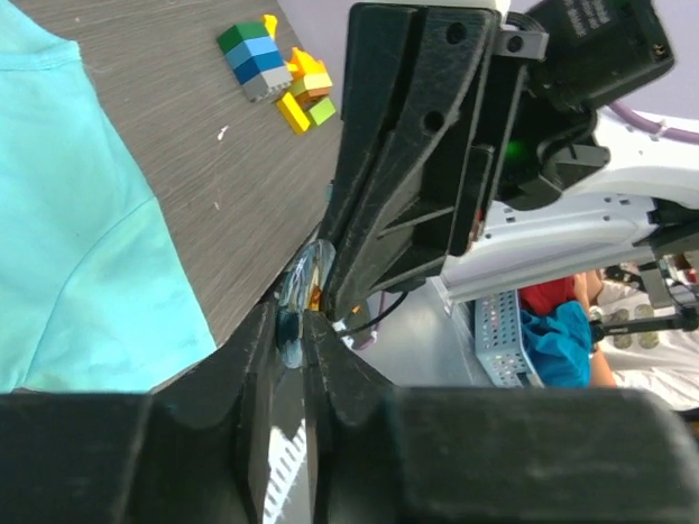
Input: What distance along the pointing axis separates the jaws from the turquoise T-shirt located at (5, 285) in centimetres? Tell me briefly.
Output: The turquoise T-shirt located at (5, 285): 9.2 cm.
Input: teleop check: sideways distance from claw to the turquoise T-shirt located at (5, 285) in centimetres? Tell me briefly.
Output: Estimate: 17.1 cm to the left.
